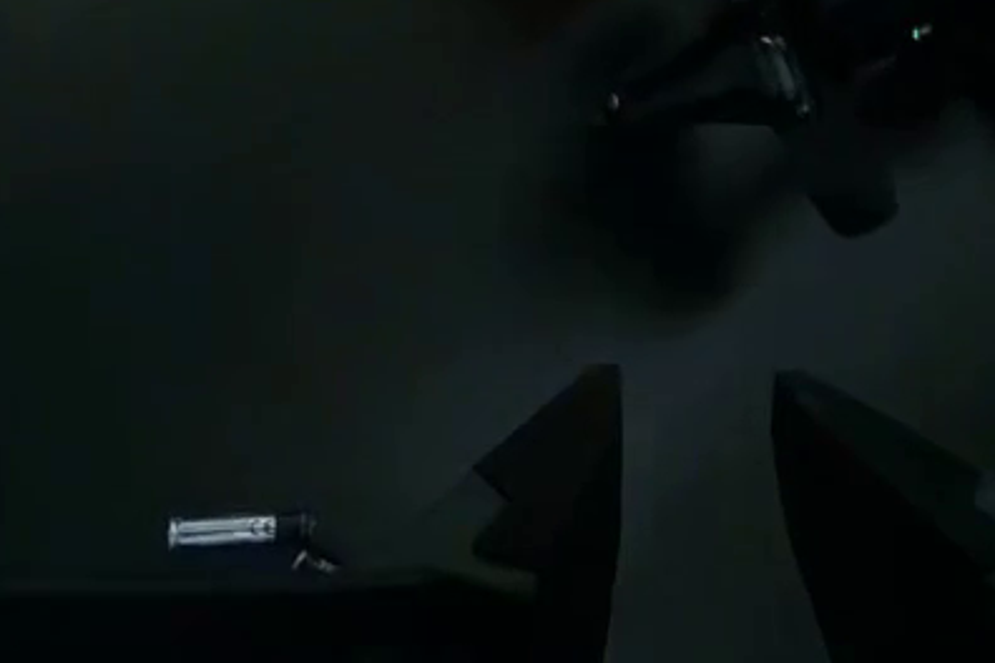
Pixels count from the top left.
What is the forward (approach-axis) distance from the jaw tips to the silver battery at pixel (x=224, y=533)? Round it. 12 cm
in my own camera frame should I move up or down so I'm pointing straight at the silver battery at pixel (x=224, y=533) down
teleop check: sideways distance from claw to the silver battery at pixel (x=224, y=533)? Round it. left 14 cm
